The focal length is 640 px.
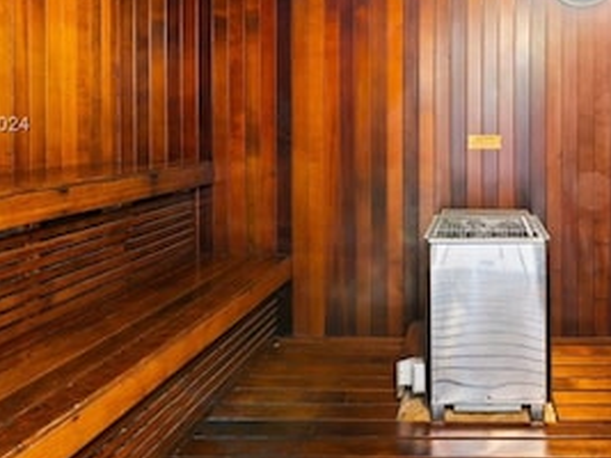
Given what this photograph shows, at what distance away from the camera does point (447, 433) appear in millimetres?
2706

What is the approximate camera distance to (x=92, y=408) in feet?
6.79

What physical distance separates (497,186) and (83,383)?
7.24ft

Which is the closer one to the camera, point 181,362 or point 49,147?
point 181,362

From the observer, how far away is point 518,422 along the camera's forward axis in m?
2.72

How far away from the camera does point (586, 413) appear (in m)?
2.72

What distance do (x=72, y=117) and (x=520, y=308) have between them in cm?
240

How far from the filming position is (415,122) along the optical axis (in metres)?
3.52

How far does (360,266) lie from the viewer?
148 inches

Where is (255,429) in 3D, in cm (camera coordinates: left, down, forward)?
(16, 80, 296)

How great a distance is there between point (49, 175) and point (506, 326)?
6.66 feet

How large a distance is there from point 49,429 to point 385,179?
84.8 inches

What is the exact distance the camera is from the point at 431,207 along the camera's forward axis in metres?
3.58

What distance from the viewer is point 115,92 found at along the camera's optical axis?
12.6ft

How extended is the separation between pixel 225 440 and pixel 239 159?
1555 mm

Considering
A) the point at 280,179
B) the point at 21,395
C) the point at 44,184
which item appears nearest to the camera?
the point at 21,395

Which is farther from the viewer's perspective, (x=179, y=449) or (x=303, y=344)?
(x=303, y=344)

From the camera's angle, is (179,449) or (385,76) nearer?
(179,449)

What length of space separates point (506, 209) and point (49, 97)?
2344mm

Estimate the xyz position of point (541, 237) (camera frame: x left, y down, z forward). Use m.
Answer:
(-0.97, 0.04, 2.53)

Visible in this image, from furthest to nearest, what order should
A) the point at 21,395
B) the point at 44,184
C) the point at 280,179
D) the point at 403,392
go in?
the point at 280,179
the point at 403,392
the point at 44,184
the point at 21,395

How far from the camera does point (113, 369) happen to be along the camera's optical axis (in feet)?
7.44

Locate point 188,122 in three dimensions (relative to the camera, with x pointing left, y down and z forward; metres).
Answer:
(0.62, -0.63, 3.87)
